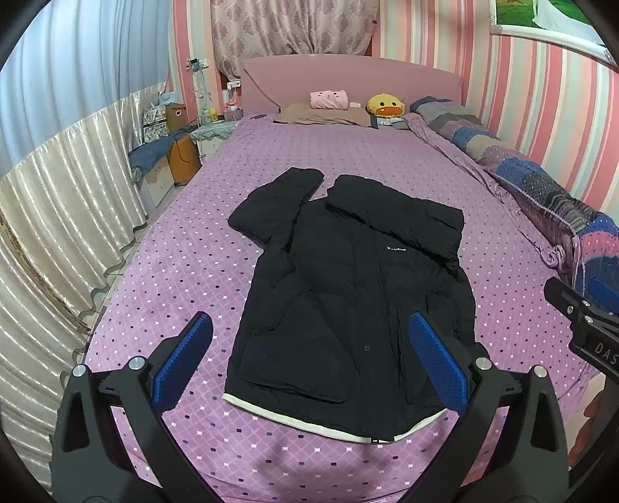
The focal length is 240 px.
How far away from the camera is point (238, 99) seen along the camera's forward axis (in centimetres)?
175.5

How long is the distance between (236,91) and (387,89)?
1290 mm

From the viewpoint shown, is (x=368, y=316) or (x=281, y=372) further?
(x=368, y=316)

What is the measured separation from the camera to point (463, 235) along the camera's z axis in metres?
0.655

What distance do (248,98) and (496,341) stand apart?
218.2 cm

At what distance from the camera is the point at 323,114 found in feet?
5.118

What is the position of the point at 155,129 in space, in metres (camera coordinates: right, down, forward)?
(-1.312, -0.994, 1.537)

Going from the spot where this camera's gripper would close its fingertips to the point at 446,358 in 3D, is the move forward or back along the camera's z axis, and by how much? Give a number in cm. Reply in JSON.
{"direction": "back", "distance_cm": 5.7}

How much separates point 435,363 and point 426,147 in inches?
58.65

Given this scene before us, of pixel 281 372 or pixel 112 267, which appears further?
pixel 112 267

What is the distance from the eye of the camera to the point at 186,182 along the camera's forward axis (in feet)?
6.111

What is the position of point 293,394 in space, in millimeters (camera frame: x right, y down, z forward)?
(-26, 227, 317)

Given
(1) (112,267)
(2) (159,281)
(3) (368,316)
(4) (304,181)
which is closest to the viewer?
(3) (368,316)

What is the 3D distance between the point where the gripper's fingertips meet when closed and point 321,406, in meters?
0.268

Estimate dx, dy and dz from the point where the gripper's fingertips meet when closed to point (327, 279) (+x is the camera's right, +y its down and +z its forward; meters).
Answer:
(0.037, 0.033, 0.368)

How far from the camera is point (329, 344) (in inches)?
14.39

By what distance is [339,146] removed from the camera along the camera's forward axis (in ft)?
3.860

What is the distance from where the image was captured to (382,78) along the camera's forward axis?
5.051 feet

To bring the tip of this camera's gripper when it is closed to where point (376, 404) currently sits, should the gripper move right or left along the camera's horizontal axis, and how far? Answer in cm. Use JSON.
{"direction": "right", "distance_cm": 10.1}

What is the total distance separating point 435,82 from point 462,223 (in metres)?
1.762

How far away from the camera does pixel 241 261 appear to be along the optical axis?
58.5 centimetres

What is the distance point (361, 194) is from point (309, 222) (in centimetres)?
17.6

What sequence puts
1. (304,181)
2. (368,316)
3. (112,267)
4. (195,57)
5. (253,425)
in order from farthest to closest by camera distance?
(195,57) > (112,267) > (304,181) > (368,316) > (253,425)

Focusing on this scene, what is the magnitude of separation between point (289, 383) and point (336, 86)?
6.518 feet

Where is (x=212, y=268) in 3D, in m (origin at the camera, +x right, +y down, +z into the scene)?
(-0.243, 0.054, 0.560)

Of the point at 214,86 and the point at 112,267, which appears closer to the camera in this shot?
the point at 112,267

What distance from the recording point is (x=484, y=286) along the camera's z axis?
0.502 meters
